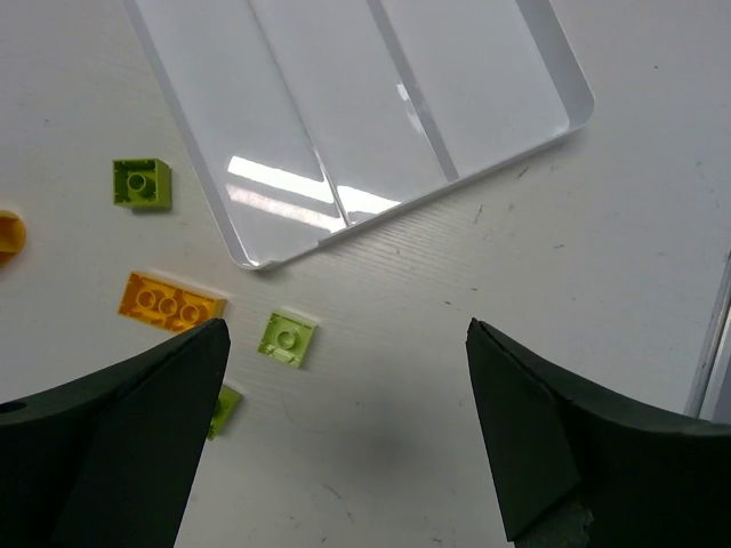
Question: how far left or right do the fingers have to go to be in line with the lime green lego seen at column 143, row 177
In centimeters, please.
Answer: left: 14.9 centimetres

Question: How far in front of the end effector tip, along its axis, is the lime green lego seen at column 143, row 177? In centimeters, please.
Answer: 16.8 centimetres

